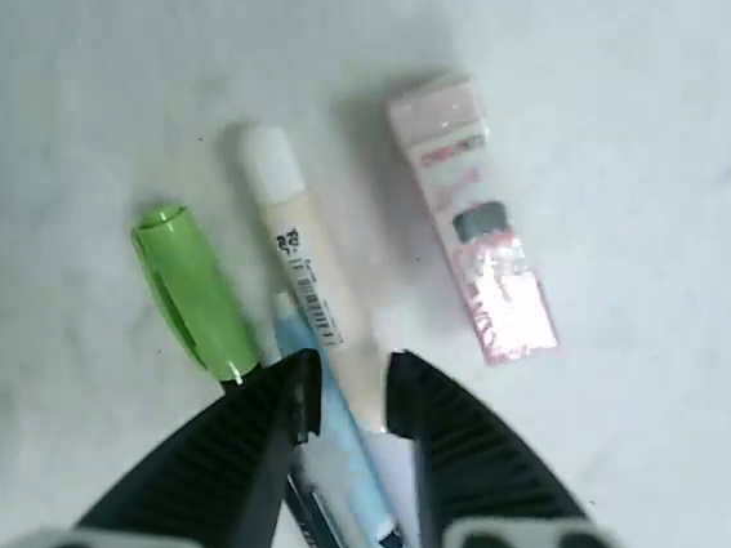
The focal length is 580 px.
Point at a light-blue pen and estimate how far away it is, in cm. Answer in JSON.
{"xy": [360, 476], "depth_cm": 16.0}
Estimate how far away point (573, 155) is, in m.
0.127
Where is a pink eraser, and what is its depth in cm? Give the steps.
Location: (477, 221)
Opposite edges: (425, 86), (523, 355)
Apparent size = sqrt((523 - 425)^2 + (355 - 86)^2) = 286 px
Physical size: about 6.3 cm
Depth = focal length * physical size / apparent size = 580 * 6.3 / 286 = 12.8 cm
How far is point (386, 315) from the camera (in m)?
0.145
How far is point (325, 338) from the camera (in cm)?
14.3
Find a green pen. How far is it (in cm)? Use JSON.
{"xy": [191, 292], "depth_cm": 13.8}
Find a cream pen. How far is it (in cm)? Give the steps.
Location: (294, 264)
Opposite edges: (292, 290), (342, 268)
Apparent size = sqrt((342 - 292)^2 + (290 - 268)^2) = 55 px
Physical size: about 1.3 cm
Depth = focal length * physical size / apparent size = 580 * 1.3 / 55 = 13.7 cm
